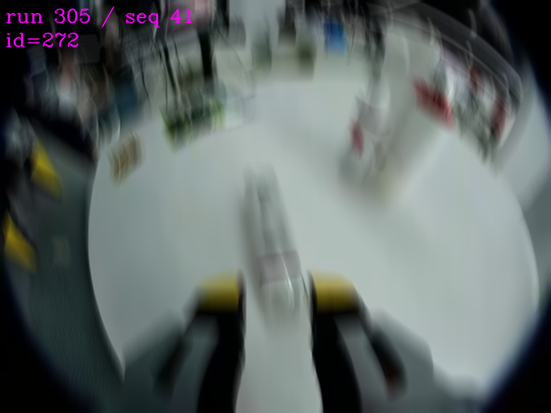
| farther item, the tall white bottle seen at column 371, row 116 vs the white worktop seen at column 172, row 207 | The white worktop. |
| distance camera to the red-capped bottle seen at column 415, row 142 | 4.7 inches. |
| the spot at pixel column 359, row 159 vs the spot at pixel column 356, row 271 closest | The spot at pixel column 356, row 271. |
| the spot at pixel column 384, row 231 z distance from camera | 6.4 inches. |
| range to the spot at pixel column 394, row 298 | 4.8 inches. |
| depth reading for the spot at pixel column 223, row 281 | 5.1 inches. |
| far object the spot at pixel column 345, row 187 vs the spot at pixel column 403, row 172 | The spot at pixel column 345, row 187. |
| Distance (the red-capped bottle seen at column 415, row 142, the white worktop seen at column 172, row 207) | 9.5 inches. |
